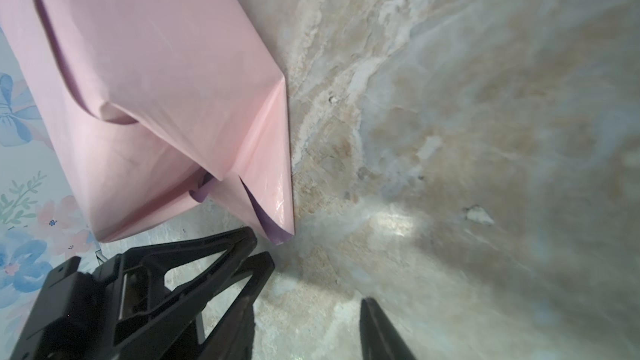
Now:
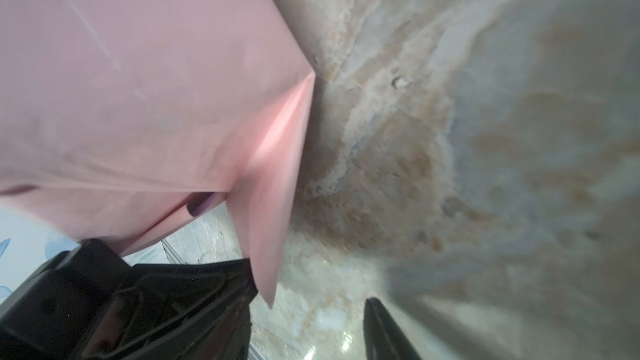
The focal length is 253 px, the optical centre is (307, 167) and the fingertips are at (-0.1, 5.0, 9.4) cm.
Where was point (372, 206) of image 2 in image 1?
[318, 180]
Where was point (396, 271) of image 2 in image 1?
[333, 224]
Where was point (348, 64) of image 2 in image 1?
[303, 87]
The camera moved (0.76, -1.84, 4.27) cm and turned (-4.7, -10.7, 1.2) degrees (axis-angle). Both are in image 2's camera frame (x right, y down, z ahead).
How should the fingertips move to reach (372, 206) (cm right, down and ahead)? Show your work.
In image 1: (318, 180)
Lens distortion: small
Corrected for the turn = (318, 180) rotated by (4.7, 10.7, -1.2) degrees = (366, 158)
Shift in y = 158 - 206 = -48 px
Pixels from centre = 158 - 167 = -9 px
Depth = (focal length * move down - pixels from centre * move ahead) / shift = (253 * (-1.84) - (-9) * 4.27) / (-48) = (-465.52 - (-38.43)) / (-48) = -427.09 / (-48) = 8.9 cm
Right of the camera = (x - centre x) * depth / focal length = (372 - 307) * 8.9 / 253 = 2.3 cm
Down from the camera = (y - centre y) * depth / focal length = (206 - 167) * 8.9 / 253 = 1.4 cm
From the fingertips = (right, down, depth) - fingertips = (2.3, 1.4, 8.9) - (-0.1, 5.0, 9.4) = (2.4, -3.6, -0.5) cm
Between the fingers? no
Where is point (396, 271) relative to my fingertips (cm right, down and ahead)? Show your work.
In image 1: (333, 224)
Lens distortion: small
Corrected for the turn = (333, 224) rotated by (4.7, 10.7, -1.2) degrees = (383, 203)
Shift in y = 203 - 271 = -68 px
Pixels from centre = 203 - 167 = 36 px
Depth = (focal length * move down - pixels from centre * move ahead) / shift = (253 * (-1.84) - 36 * 4.27) / (-68) = (-465.52 - 153.72) / (-68) = -619.24 / (-68) = 9.1 cm
Right of the camera ~ 3.2 cm
Down from the camera ~ 3.5 cm
From the fingertips = (right, down, depth) - fingertips = (3.2, 3.5, 9.1) - (-0.1, 5.0, 9.4) = (3.3, -1.5, -0.3) cm
Between the fingers? maybe
